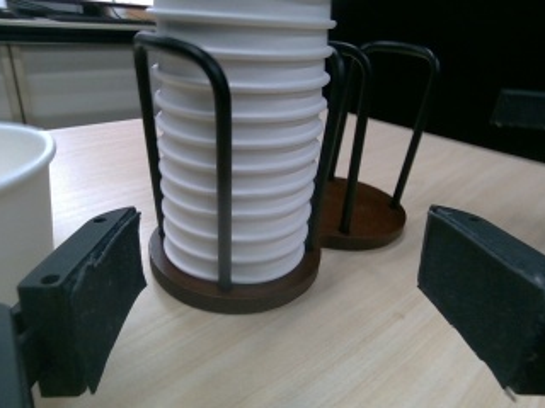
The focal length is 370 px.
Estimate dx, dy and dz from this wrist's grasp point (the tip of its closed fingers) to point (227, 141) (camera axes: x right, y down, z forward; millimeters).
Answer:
(-19, -32, 33)

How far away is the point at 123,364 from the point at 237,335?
0.054 metres

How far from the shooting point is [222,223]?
0.168 meters

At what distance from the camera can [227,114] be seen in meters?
0.141

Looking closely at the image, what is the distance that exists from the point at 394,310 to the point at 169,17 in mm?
184

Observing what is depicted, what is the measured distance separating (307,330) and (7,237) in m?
0.140

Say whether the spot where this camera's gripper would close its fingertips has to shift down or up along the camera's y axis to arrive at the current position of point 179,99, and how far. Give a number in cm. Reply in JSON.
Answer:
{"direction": "up", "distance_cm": 5.3}

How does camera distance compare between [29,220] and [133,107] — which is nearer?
[29,220]

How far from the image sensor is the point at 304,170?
0.188 meters

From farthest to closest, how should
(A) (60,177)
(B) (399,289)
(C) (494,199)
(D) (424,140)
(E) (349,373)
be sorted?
1. (D) (424,140)
2. (C) (494,199)
3. (A) (60,177)
4. (B) (399,289)
5. (E) (349,373)

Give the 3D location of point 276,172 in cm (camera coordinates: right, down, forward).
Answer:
(0.2, -1.5, 17.3)

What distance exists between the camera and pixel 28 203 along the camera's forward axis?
112mm

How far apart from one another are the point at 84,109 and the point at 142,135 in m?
1.141

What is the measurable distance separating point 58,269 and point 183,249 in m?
0.134

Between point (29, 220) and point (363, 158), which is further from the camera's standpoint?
point (363, 158)

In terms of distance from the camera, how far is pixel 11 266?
0.112 meters

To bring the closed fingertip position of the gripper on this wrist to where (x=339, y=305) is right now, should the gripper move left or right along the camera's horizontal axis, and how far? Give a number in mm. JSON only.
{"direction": "right", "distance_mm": 36}

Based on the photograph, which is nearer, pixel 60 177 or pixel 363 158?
pixel 60 177

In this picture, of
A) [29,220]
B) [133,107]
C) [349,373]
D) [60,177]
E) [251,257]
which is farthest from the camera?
[133,107]

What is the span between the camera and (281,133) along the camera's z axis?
166 mm

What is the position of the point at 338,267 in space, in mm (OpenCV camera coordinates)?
(41, 41, 240)

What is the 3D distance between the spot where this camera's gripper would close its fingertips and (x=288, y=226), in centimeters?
8.1

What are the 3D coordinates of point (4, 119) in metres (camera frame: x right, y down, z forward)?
(-0.941, -0.296, 1.222)

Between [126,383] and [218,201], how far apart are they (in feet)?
0.283

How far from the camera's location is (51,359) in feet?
0.198

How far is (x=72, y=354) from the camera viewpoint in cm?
6.0

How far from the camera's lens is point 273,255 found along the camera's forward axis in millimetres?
194
